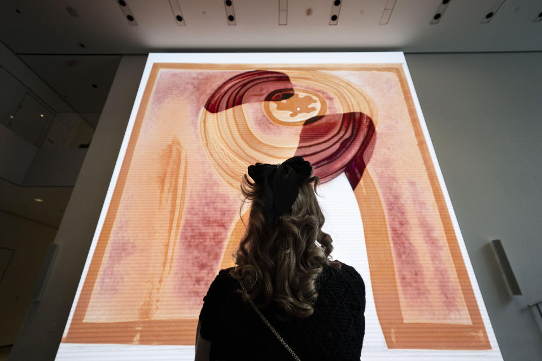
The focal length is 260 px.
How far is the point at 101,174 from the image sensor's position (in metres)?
2.38

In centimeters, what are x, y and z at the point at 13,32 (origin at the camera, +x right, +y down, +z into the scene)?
(-277, -159, 281)

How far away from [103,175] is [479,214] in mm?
3287

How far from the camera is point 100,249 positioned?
6.47ft

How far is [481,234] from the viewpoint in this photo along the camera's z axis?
2143mm

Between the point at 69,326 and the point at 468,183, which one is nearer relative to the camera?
the point at 69,326

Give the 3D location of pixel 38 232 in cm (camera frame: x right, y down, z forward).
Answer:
(-463, 103, 521)

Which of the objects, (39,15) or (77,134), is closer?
(39,15)

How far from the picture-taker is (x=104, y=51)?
2.95 m

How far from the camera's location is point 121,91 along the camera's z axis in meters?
2.75

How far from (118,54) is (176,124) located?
137cm

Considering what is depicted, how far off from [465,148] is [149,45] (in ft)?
11.2

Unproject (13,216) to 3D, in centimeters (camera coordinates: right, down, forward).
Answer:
(-449, 64, 457)

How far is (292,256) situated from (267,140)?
5.53 feet

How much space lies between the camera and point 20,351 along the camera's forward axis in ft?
5.97

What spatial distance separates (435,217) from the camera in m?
2.08

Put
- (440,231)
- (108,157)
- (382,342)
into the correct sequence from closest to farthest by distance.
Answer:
(382,342)
(440,231)
(108,157)

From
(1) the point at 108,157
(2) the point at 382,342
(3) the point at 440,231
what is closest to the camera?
(2) the point at 382,342

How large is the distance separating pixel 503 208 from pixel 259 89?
241 cm

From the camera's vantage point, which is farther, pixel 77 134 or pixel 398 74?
pixel 77 134

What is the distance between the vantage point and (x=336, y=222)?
2014mm

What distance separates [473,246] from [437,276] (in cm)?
51

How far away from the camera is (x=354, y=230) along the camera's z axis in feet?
6.53
